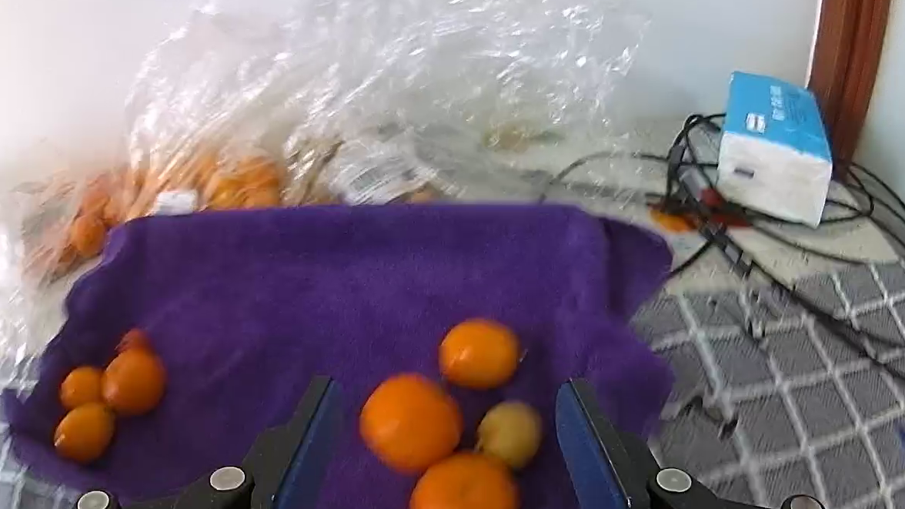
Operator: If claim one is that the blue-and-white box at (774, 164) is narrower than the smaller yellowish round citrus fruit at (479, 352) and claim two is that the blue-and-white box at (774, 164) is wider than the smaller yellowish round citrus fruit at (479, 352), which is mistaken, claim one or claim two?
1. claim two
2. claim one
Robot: 2.
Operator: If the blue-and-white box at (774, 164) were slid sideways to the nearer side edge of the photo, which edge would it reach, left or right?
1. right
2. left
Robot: 1.
